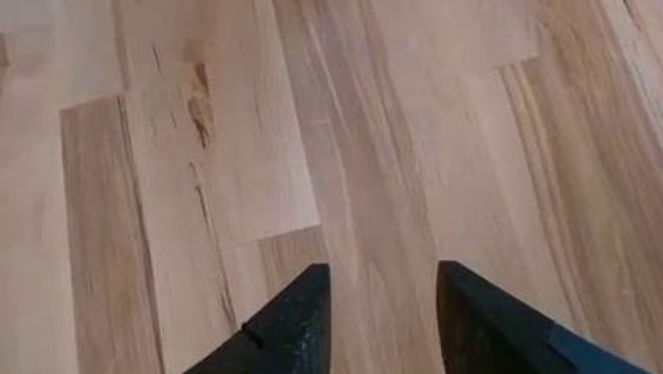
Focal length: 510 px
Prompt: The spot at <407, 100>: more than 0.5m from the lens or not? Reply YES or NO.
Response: NO

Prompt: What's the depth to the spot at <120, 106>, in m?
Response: approx. 0.285m

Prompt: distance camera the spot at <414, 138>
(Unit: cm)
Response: approx. 25.5cm

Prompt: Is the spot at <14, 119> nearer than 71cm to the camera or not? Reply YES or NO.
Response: YES

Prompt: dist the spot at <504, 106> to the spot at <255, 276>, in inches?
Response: approx. 5.8in

